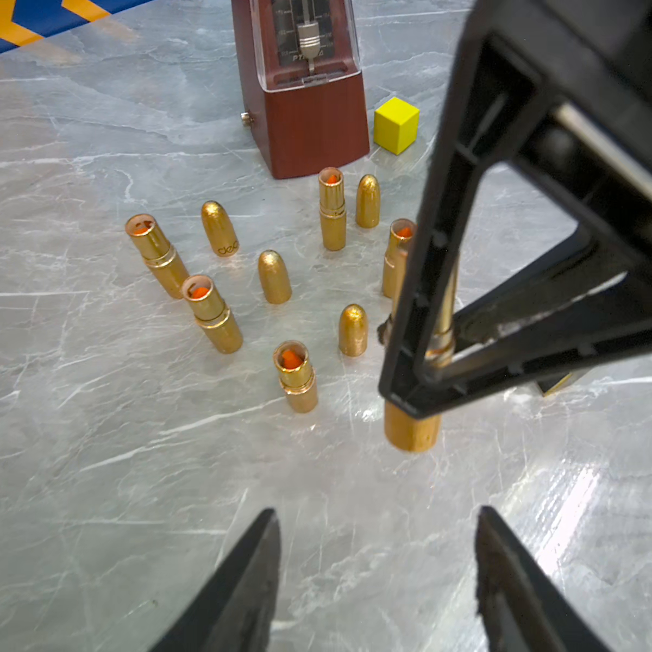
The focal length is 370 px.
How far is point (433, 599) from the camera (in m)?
0.183
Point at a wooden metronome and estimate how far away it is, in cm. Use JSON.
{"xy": [294, 37], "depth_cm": 25.7}
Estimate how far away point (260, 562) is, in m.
0.075
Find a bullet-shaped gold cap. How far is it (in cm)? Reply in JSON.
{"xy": [273, 273], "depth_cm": 23.4}
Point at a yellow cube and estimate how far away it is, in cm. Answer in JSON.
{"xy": [396, 123], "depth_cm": 31.9}
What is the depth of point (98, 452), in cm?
20.4
